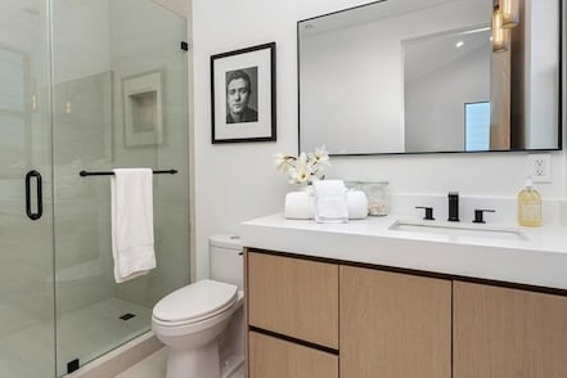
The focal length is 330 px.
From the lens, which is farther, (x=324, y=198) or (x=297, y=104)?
(x=297, y=104)

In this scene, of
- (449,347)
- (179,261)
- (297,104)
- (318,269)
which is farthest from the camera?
(179,261)

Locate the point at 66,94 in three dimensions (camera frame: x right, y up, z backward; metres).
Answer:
(-1.17, 0.51, -1.73)

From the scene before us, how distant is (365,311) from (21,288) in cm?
165

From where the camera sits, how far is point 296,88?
1.80 m

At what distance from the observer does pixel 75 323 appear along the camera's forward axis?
1.83 m

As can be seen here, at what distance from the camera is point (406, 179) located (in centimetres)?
158

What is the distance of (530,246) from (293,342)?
2.86ft

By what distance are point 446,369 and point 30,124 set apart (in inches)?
79.1

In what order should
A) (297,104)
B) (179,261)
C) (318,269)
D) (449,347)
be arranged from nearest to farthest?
(449,347) < (318,269) < (297,104) < (179,261)

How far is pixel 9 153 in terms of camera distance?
4.92ft

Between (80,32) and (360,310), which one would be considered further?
(80,32)

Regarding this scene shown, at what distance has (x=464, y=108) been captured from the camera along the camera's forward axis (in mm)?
1437

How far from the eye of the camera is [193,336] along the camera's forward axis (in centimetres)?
152

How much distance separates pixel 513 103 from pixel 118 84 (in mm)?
2127

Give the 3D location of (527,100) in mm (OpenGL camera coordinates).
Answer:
(982, 358, -1325)

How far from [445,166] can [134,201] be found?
1.61 m

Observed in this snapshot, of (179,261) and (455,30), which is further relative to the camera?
(179,261)

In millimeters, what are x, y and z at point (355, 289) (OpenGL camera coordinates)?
(250, -348, -1173)

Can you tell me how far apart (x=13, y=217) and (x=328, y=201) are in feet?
4.93

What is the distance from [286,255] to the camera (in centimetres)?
131

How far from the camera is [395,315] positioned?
1117mm

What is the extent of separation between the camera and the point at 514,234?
1.25 meters
